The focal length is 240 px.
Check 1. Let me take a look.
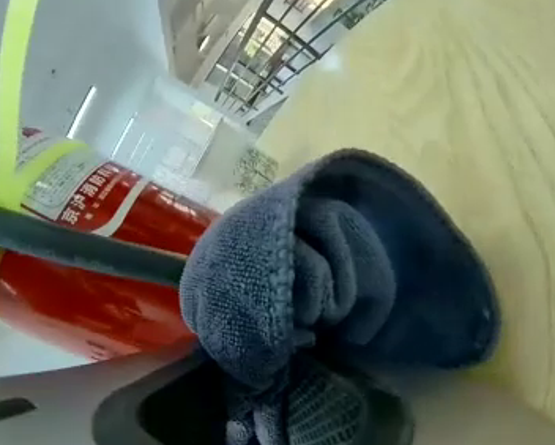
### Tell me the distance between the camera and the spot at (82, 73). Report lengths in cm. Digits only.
323

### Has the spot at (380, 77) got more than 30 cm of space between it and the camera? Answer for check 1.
No.

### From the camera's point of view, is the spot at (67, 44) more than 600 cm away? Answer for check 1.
No.

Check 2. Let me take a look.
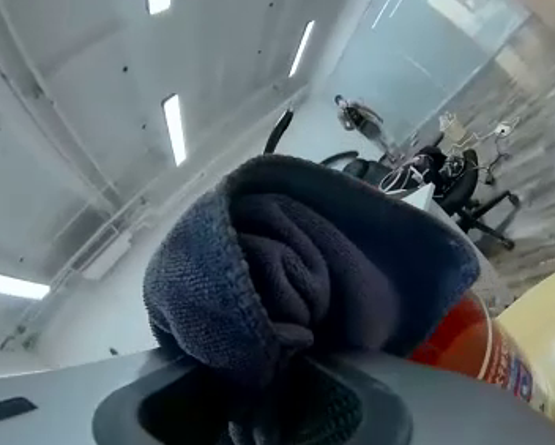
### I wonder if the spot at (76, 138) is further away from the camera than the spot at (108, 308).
No.

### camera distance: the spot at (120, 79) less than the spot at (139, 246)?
Yes.

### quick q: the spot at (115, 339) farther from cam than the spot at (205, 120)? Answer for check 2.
No.

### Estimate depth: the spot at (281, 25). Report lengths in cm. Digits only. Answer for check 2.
418

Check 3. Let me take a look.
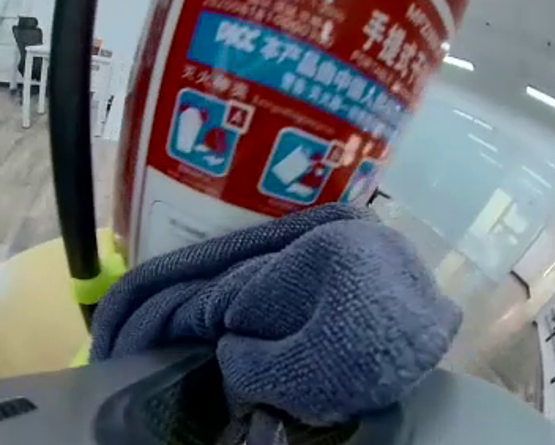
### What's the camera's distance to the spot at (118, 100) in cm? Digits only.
71

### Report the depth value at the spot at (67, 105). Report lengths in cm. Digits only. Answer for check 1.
329

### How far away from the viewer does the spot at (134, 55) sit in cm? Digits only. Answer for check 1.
363

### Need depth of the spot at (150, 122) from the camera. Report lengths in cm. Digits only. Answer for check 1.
430

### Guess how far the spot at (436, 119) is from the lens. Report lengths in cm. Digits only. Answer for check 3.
443

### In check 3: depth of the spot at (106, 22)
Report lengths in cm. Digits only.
227

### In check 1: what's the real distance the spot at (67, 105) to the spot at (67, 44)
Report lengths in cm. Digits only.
121

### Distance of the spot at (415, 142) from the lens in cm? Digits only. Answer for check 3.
478

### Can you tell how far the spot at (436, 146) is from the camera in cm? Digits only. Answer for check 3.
444

